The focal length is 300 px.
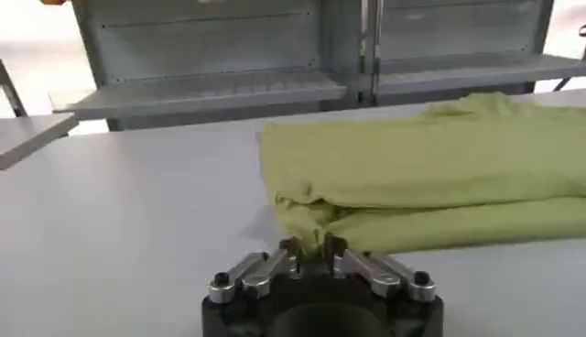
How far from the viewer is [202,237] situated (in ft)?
0.778

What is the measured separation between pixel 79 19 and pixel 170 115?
17.74 inches

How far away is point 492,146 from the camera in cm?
34.6

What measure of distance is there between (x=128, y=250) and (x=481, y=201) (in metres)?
0.292

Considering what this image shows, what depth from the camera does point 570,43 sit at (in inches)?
54.36

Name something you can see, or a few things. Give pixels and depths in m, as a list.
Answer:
- t-shirt (429, 184): 0.280 m

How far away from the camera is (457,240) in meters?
0.222

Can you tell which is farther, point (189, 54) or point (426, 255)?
point (189, 54)

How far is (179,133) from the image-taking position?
1.532 feet

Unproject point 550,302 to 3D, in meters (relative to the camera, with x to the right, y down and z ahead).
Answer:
(0.149, 0.075, 0.174)

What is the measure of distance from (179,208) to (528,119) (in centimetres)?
47.3

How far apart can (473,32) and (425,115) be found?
1.154m

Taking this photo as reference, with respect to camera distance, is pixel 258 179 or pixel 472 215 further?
pixel 258 179

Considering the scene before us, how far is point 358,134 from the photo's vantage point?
39.3 centimetres

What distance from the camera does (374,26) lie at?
2.654ft

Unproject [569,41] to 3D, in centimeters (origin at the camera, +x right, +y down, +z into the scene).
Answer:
(125.8, -59.7, 137.7)

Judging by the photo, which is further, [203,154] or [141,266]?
[203,154]

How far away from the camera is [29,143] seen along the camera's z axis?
0.479 metres
